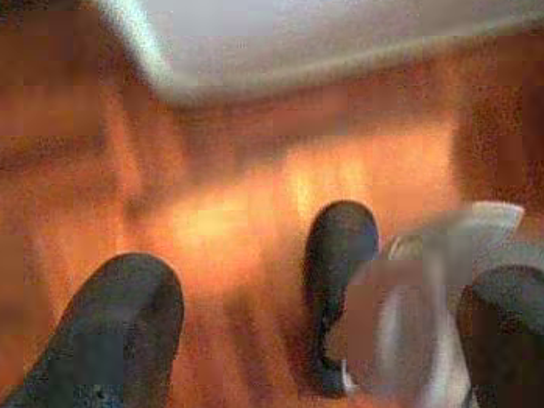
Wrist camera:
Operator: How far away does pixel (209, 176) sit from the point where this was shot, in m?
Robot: ~0.652 meters
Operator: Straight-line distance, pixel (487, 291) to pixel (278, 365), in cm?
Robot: ~56.4 centimeters
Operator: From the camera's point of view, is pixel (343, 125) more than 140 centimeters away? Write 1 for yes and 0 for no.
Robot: 0
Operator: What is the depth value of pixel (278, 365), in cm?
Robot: ~63.8 centimeters
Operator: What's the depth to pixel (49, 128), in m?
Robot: ~0.656 meters
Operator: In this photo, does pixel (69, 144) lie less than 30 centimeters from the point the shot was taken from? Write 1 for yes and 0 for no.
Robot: 0
